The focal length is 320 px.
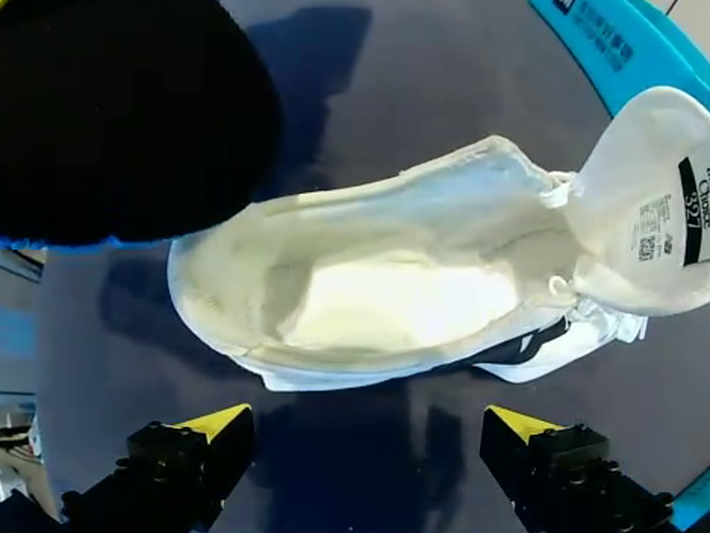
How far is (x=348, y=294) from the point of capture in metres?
0.17

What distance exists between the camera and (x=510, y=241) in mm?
170

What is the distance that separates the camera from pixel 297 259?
6.42 inches

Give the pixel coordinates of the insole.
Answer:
[91,90]

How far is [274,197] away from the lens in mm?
223

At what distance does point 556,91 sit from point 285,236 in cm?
34.8

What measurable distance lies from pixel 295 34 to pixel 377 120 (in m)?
0.18

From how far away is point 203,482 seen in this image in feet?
0.19

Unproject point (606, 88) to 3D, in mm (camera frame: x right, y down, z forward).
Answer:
(309, -237, 261)

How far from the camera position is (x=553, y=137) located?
247 mm

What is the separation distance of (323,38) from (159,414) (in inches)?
15.24

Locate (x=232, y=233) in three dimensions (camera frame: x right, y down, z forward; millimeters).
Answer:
(-41, -11, 101)

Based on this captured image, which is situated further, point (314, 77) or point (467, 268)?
point (314, 77)

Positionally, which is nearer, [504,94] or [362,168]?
[362,168]

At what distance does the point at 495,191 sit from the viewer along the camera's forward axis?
4.56 inches

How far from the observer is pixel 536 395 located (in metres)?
0.18

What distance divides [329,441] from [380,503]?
0.176ft

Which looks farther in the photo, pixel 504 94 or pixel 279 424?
pixel 504 94
